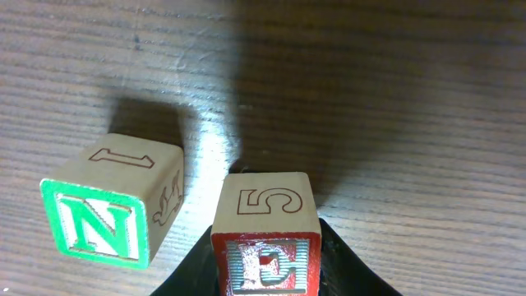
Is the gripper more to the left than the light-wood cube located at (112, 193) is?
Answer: Nope.
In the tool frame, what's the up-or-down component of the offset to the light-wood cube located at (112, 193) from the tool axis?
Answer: 0.030 metres up.
